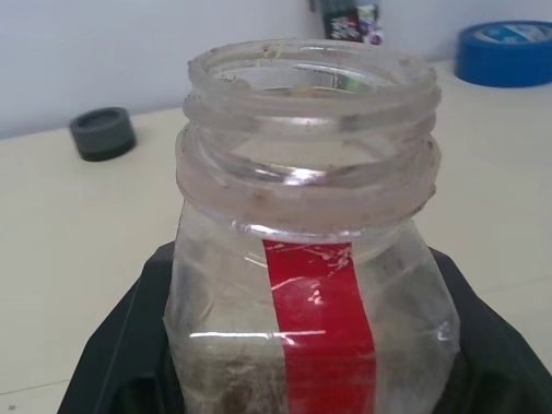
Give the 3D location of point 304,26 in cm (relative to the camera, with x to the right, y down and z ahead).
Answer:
(3.4, -22.0, 52.7)

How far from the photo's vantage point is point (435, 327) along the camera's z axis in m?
0.063

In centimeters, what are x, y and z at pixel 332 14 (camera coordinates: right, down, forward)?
(6.1, -20.9, 46.9)

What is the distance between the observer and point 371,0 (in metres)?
0.476

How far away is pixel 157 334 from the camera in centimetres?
6.2

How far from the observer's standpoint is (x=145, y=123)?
0.502 meters

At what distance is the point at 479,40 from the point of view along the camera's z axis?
1.582 feet

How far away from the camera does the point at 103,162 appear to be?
0.434m

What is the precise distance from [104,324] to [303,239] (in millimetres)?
35

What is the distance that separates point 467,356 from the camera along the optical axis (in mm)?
62

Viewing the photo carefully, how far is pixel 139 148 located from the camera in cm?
45.2

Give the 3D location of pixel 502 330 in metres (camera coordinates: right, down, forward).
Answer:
(0.035, 0.019, 0.069)

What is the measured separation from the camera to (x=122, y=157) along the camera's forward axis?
0.437 m
